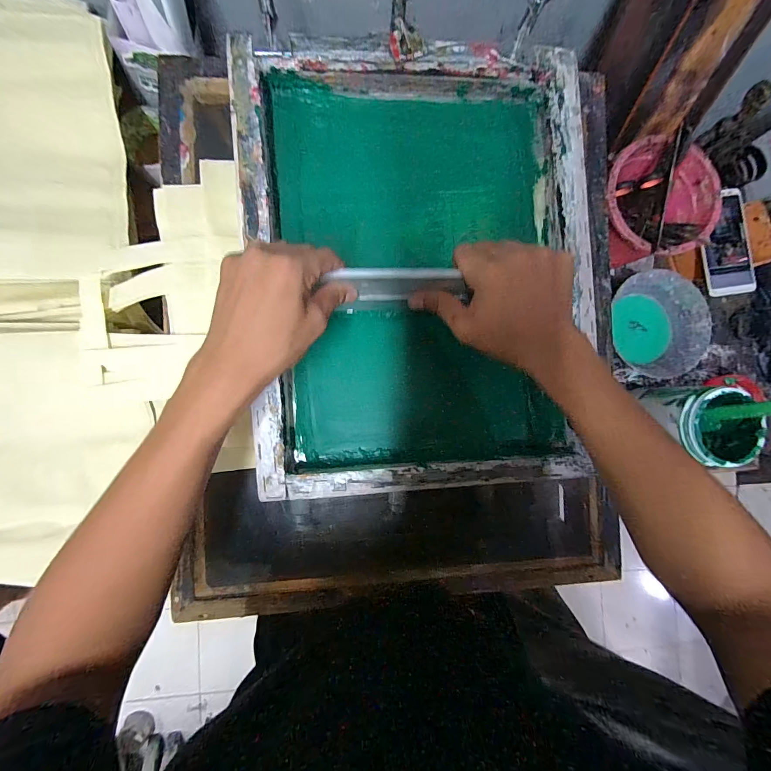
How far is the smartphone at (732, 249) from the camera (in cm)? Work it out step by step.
Edges: (721, 190), (738, 294)
Physical span parallel to the image plane ≈ 15.7 cm
Span in pixels = √((738 − 721)² + (294 − 190)²) = 105 px
Focal length ≈ 350 px
Distance from the camera = focal length × physical span ÷ span in pixels = 350 × 15.7 ÷ 105 = 52.3 cm
